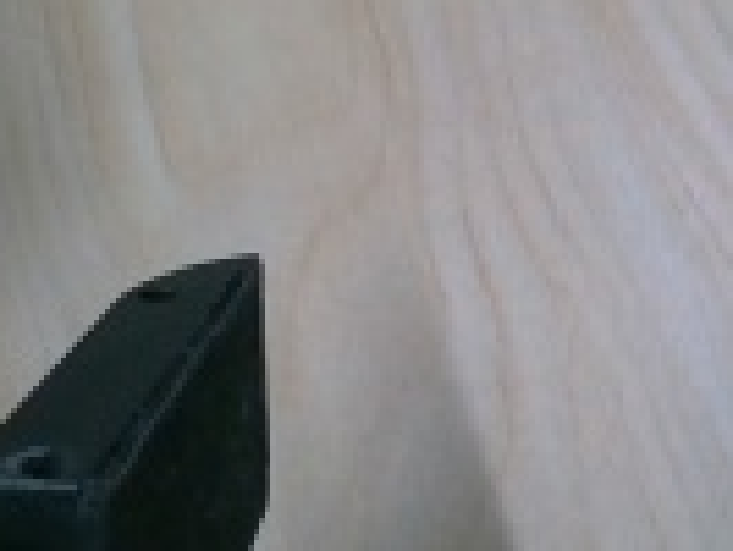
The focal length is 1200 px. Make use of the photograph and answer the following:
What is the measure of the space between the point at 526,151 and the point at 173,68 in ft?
0.154

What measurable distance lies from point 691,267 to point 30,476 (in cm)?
8.6

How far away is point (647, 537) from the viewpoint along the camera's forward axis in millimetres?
116

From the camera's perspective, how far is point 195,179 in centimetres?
14.6

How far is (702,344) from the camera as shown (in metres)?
0.125

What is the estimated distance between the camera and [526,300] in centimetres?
13.1

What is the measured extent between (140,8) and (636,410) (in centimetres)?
8.6

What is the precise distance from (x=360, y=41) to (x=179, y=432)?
0.090 metres

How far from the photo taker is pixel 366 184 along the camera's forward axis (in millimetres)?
142

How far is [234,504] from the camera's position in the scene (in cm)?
8.4

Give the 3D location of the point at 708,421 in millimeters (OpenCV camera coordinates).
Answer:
(35, 15, 121)

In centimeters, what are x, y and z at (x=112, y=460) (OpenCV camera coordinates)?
(-1.3, 1.0, 6.6)

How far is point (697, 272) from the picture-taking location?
0.130 metres

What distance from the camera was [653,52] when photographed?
0.147m

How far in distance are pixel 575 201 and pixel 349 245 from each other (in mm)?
26

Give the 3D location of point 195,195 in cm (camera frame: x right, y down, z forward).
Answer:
(-2.0, -1.0, 14.5)

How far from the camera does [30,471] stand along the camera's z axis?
65 millimetres

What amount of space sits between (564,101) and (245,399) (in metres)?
0.074
